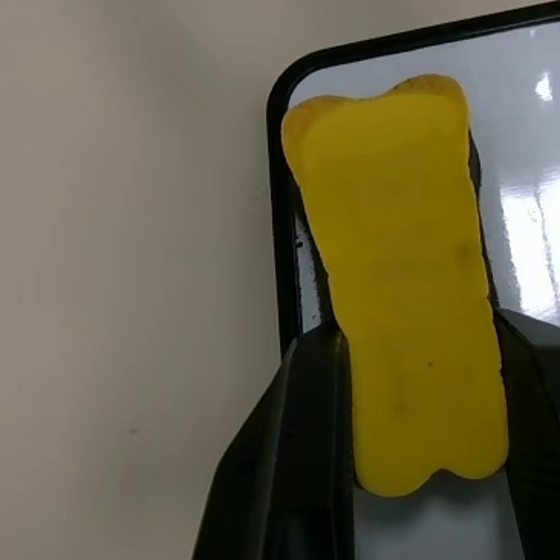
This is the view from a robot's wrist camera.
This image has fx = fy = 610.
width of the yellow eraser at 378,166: 1 inch
